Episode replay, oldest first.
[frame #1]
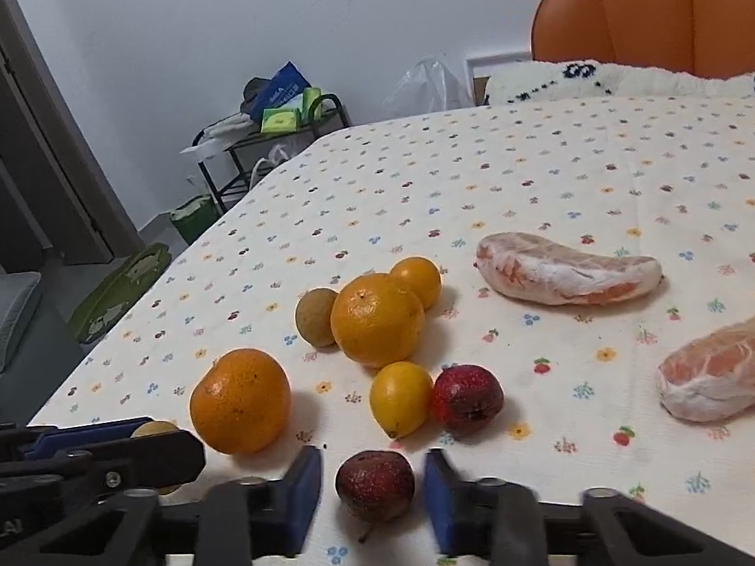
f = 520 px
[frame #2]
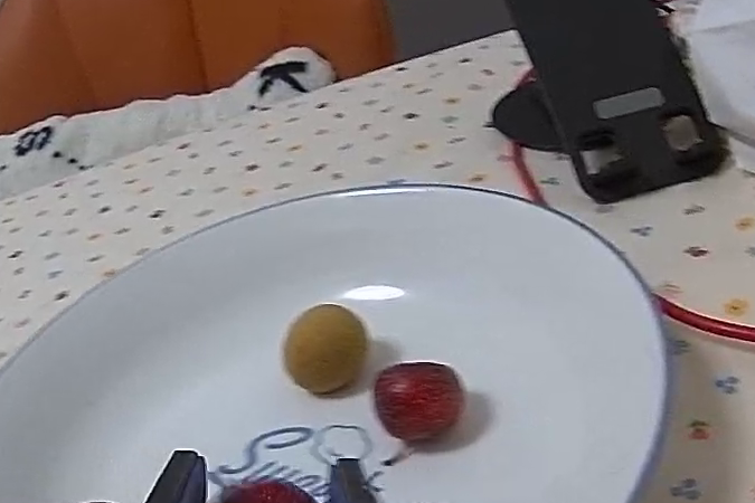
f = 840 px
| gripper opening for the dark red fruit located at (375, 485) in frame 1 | 0.025 meters |
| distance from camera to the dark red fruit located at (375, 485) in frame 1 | 0.156 meters |
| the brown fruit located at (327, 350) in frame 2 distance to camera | 0.254 meters |
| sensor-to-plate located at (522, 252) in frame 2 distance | 0.247 meters |
